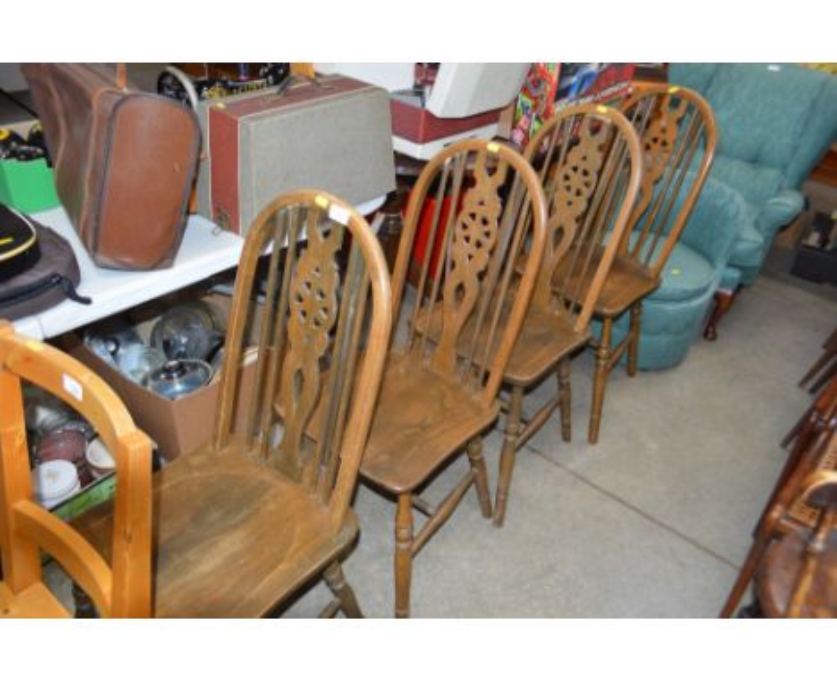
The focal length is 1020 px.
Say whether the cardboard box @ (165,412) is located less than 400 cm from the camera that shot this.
yes
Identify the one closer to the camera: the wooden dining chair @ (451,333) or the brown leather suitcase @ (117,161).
the brown leather suitcase
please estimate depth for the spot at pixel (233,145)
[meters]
2.039 m
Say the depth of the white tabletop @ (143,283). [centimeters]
194.8 cm
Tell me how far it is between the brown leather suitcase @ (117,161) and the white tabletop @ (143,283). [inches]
9.6 in
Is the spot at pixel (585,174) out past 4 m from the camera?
no
